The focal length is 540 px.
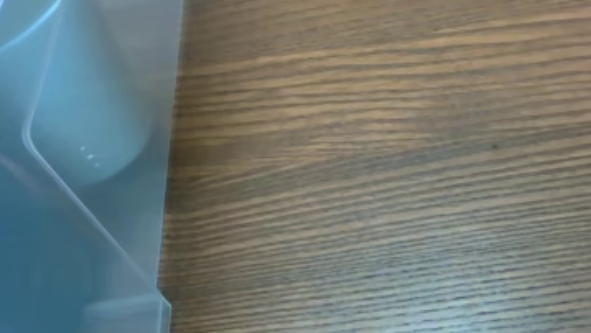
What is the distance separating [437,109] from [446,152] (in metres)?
0.025

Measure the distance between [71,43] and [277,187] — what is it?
9.8cm

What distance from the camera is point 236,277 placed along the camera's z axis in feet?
0.727

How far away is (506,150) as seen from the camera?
0.722 ft

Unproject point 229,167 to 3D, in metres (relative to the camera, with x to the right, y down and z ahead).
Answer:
(-0.029, 0.001, 0.255)

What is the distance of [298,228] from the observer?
227mm

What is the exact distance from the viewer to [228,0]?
33.0 cm

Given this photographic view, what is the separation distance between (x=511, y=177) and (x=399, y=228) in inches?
2.03

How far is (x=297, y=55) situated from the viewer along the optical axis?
0.287 meters

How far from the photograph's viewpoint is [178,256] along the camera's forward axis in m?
0.235

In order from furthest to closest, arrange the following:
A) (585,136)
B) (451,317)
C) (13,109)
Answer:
(585,136) > (451,317) > (13,109)

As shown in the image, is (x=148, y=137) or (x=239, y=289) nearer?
(x=239, y=289)

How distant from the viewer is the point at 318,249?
21.8 cm

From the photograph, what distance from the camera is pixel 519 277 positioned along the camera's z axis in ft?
0.616

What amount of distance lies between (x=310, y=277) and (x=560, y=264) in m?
0.096

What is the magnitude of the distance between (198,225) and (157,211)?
20 millimetres

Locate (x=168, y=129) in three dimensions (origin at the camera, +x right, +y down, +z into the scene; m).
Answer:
(-0.061, -0.018, 0.276)

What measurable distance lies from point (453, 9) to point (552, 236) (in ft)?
0.459

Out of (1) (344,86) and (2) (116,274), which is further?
(1) (344,86)

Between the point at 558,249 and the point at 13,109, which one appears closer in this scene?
the point at 13,109

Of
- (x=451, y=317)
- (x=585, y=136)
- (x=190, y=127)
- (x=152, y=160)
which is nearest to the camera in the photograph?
(x=451, y=317)

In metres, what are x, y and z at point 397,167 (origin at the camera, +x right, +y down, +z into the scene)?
(0.045, 0.000, 0.230)

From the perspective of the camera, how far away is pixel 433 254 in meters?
0.203
